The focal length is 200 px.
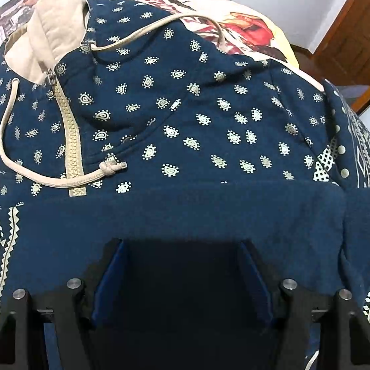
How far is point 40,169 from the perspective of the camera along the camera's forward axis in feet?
0.432

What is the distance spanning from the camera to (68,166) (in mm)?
135

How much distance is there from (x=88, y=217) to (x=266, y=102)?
16.5 cm

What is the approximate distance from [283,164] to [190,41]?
129 millimetres

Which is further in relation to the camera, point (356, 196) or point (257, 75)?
point (257, 75)

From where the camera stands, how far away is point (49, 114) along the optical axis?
0.139 meters

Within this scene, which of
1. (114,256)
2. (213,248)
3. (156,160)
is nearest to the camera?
(114,256)

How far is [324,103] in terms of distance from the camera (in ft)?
0.500

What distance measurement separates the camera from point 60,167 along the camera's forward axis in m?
0.135

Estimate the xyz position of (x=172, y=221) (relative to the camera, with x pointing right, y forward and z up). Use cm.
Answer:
(-0.8, 12.0, -2.2)

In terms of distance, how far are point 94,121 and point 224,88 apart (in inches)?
4.20

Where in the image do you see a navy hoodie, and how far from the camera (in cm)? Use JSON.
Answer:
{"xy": [182, 127], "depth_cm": 14.6}

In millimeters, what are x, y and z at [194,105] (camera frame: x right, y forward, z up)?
(7, 150, 62)

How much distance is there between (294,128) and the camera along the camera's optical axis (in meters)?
0.151

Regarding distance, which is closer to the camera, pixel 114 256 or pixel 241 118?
pixel 114 256

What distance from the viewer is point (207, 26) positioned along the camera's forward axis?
18.3 cm

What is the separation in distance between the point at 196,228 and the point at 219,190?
0.092ft

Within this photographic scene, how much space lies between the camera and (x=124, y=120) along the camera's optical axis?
0.136 m
